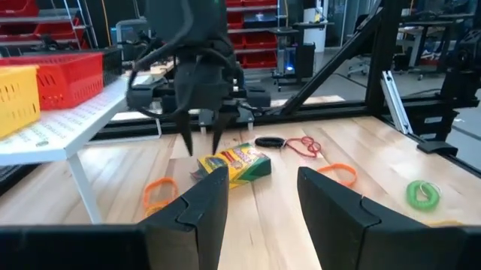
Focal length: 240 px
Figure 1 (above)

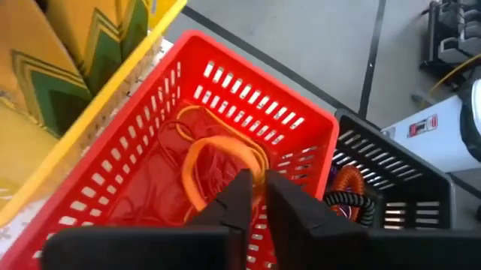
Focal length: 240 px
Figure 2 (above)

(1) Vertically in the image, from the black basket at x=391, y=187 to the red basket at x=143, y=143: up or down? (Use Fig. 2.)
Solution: Up
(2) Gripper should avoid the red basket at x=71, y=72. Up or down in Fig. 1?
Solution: Down
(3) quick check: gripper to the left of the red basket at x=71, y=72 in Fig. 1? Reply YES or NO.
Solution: NO
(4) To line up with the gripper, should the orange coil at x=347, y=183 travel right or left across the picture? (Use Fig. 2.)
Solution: Left
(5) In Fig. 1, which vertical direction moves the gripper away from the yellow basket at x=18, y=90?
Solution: Down
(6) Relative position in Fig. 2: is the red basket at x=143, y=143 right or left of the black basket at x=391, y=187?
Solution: Left
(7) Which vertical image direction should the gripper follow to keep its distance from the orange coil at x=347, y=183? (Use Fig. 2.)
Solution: Up
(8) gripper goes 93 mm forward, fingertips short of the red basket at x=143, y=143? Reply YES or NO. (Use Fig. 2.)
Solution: NO
